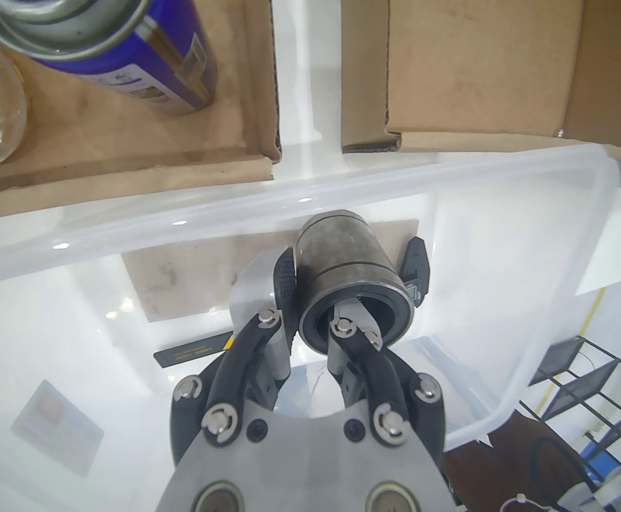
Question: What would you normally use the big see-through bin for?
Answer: Storing or carrying things

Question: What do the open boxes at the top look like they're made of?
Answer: Brown cardboard

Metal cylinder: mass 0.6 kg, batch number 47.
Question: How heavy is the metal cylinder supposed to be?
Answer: The metal cylinder's mass is given as 0.6 kg.

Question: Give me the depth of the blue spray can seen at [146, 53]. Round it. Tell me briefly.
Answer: Looks like 5 cm.

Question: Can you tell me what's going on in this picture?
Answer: A two-fingered gripper is closing on the wall of a hollow metal cylinder in a translucent bin, with open boxes alongside.

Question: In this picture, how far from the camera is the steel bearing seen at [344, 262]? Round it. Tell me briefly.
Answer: Close to 11 cm.

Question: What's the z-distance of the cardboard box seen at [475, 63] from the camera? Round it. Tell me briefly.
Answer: The camera is 14 cm from the cardboard box seen at [475, 63].

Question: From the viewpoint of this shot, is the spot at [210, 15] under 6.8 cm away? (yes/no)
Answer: No

